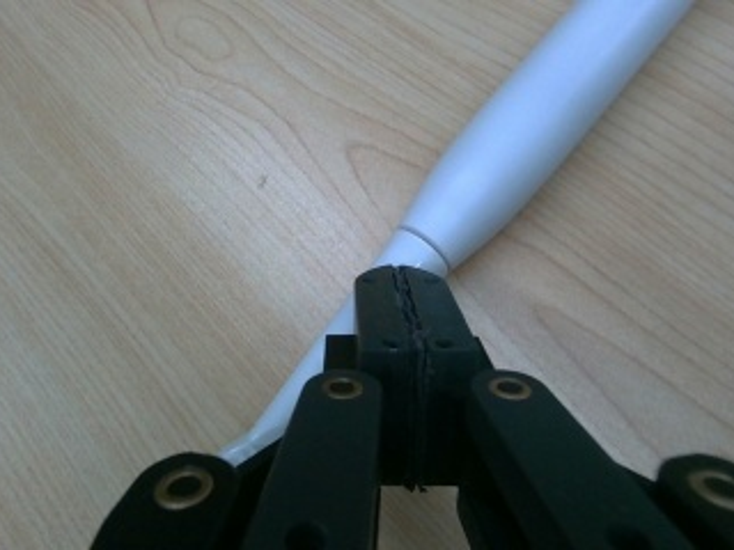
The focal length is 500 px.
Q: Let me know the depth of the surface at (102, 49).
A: 162 millimeters.
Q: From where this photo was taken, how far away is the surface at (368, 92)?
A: 149 millimeters.
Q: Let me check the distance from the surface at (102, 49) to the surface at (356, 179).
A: 101 millimeters.
